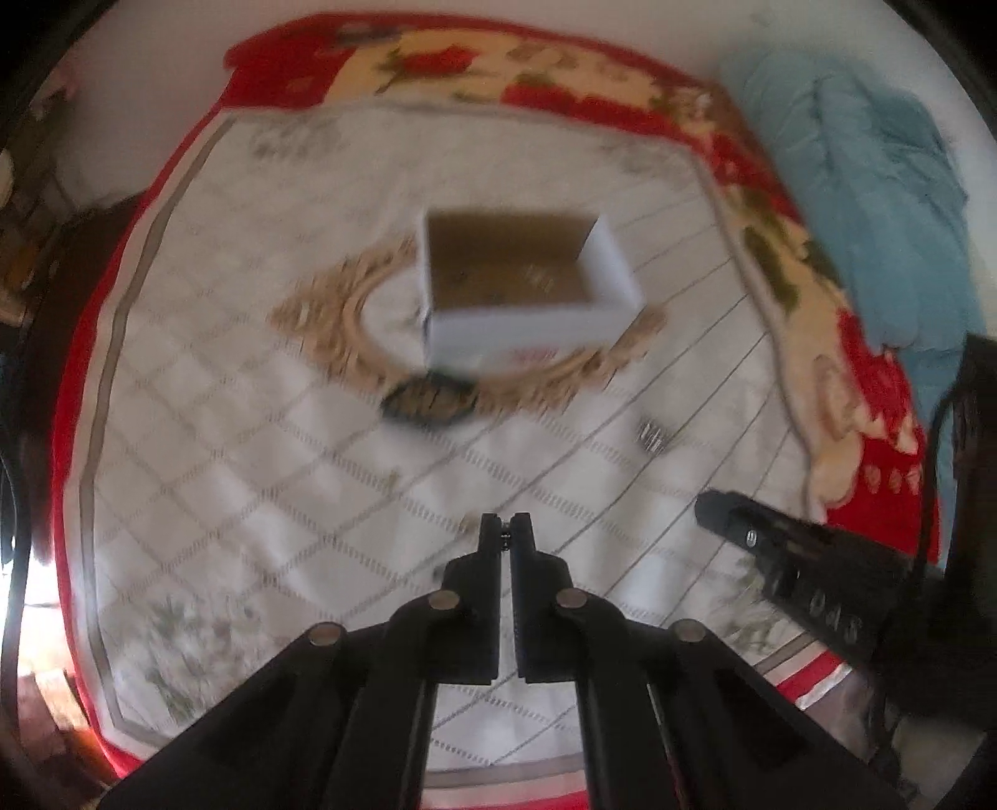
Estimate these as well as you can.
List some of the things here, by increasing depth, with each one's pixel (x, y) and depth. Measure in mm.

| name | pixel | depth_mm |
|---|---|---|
| white tablecloth | [226, 498] | 248 |
| white cardboard box | [479, 338] | 300 |
| black oval object | [432, 399] | 313 |
| small silver metal object | [652, 437] | 338 |

